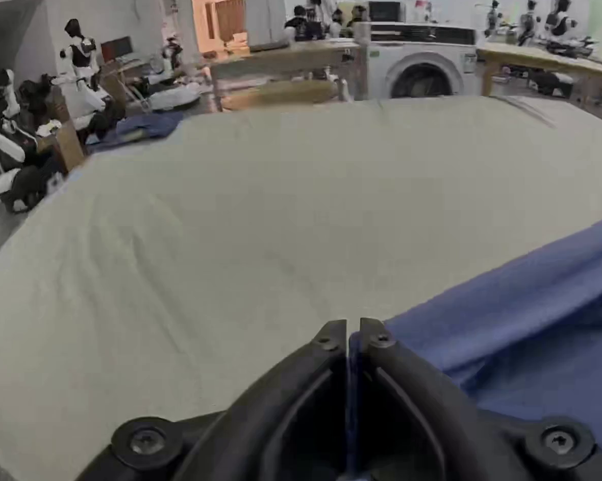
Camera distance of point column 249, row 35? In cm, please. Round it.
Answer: 495 centimetres
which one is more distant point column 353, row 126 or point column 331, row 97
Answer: point column 331, row 97
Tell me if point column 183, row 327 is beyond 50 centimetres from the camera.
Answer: no
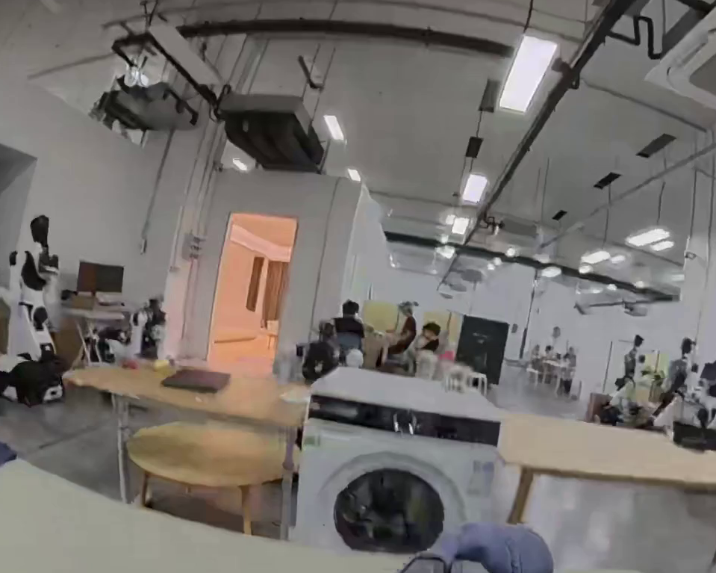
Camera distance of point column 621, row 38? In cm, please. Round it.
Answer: 262 centimetres
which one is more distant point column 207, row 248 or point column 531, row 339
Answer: point column 531, row 339
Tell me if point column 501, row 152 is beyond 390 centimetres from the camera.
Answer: yes
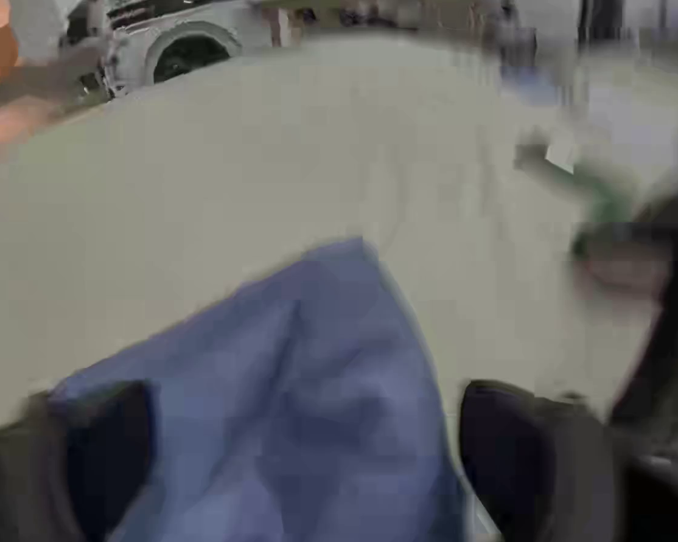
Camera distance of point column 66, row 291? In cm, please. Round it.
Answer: 25 centimetres
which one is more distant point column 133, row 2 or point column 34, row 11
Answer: point column 34, row 11
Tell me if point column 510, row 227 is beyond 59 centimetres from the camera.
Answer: no
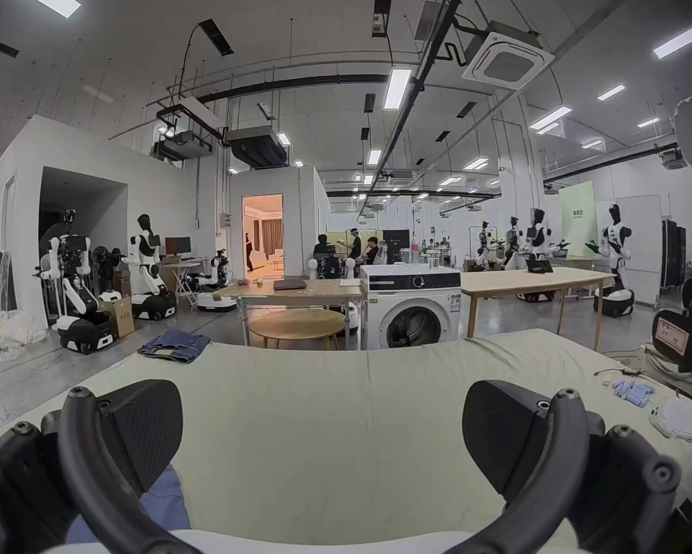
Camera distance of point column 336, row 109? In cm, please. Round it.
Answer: 644 centimetres
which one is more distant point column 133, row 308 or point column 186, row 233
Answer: point column 186, row 233
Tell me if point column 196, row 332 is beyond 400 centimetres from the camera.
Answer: no
